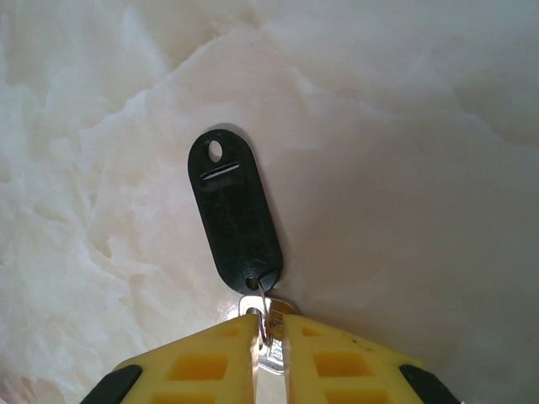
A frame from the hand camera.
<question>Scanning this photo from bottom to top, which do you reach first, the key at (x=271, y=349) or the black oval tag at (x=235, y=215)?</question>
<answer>The key.</answer>
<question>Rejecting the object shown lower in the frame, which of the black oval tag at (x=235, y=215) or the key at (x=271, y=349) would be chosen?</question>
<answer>The black oval tag.</answer>
